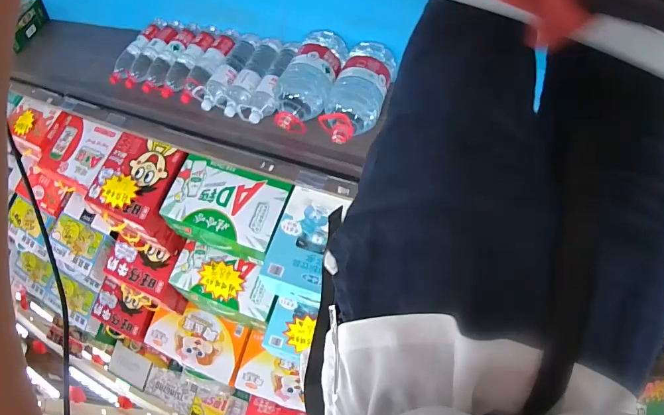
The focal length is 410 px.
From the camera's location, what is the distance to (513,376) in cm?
26.1

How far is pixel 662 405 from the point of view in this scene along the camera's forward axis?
71.8 cm

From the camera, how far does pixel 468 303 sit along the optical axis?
29.2 centimetres

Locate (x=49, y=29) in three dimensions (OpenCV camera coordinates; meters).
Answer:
(-1.501, -0.828, 1.565)

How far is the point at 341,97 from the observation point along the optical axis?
114.1cm

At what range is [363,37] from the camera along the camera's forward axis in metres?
1.211

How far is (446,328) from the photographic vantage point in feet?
0.908

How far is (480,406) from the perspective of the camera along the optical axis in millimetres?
267

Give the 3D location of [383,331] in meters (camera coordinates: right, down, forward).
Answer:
(0.037, 0.097, 0.306)

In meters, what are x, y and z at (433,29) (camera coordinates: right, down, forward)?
(0.114, -0.209, 0.435)

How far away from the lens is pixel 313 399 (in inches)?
14.02

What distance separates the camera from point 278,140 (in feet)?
3.837
